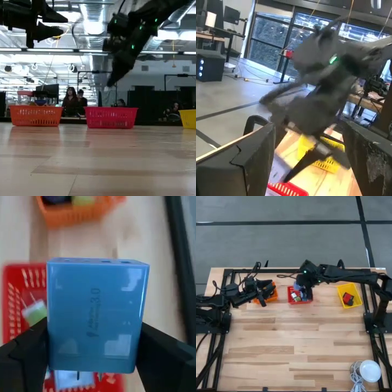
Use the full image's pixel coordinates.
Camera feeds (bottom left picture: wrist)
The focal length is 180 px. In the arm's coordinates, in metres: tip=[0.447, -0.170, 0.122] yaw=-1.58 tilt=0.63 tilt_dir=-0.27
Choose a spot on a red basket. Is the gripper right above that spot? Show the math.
Red basket: pixel (21, 313)
Spot straight below the gripper: (90, 324)
Gap right in the picture ≈ -0.051 m
Gap up in the picture ≈ 0.019 m
Picture right, in the arm's axes = (cos(yaw), sin(yaw)) = (cos(-1.58), sin(-1.58)) = (-0.009, -1.000)
Picture up, in the arm's axes = (-sin(yaw), cos(yaw)) = (1.000, -0.009)
Move = gap right × picture right + gap up × picture up = -0.051 × (-0.009, -1.000) + 0.019 × (1.000, -0.009) = (0.019, 0.051) m
New position = tip + move = (0.447, -0.170) + (0.019, 0.051) = (0.466, -0.119) m
Distance to move = √(0.019² + 0.051²) = 0.054 m
Lined up (within 0.02 m)? 0.054 ≥ 0.02, so no
